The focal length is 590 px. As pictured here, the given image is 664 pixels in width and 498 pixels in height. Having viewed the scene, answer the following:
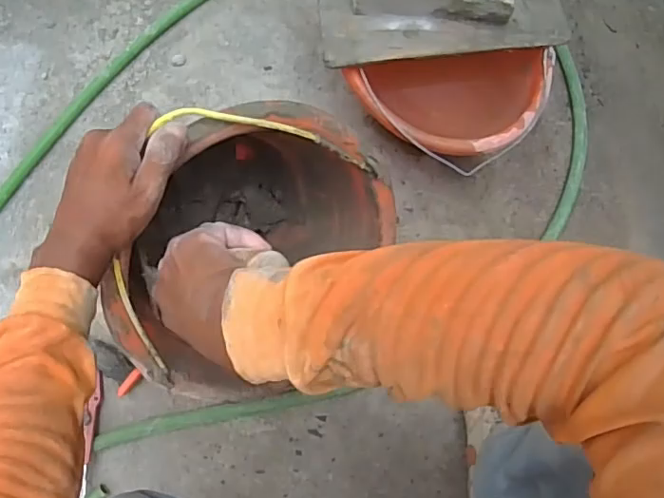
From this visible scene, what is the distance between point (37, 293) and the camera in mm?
362

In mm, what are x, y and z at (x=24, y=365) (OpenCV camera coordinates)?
(-194, 72, 329)

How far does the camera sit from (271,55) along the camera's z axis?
30.36 inches

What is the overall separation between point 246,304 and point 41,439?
0.504 ft

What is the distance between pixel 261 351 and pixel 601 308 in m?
0.191

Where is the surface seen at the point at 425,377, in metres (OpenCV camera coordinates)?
(0.047, 0.061, 0.278)

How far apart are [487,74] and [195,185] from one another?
0.354m

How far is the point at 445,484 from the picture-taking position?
71.1 centimetres

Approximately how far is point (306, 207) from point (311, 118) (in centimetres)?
18.1

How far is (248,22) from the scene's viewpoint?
30.57 inches

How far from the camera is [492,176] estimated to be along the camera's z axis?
0.764m

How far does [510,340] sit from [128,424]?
597 millimetres

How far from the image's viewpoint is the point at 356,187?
0.592 metres

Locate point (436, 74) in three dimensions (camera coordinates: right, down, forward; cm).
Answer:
(11.8, -19.1, 61.7)

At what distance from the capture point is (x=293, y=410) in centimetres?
71.6

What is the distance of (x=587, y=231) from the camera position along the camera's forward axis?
757mm

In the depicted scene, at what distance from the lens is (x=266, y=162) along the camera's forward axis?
67.2 cm

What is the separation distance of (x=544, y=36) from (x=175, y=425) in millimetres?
648
